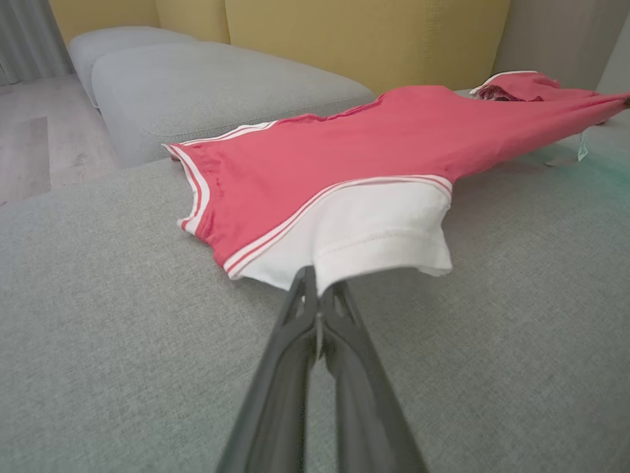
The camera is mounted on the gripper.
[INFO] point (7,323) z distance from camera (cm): 18.6
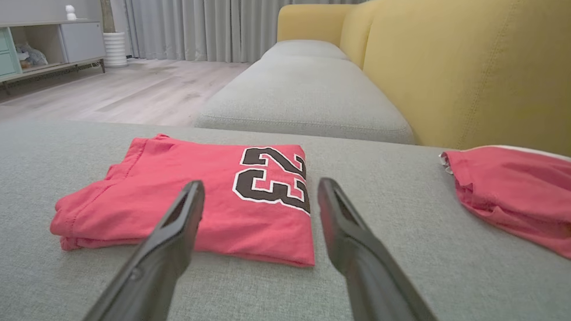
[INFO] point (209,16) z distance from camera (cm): 344.0
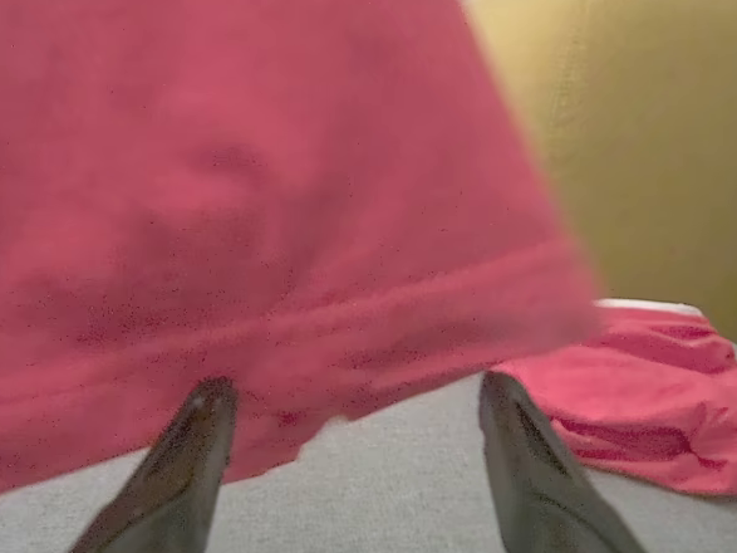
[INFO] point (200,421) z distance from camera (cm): 9.4
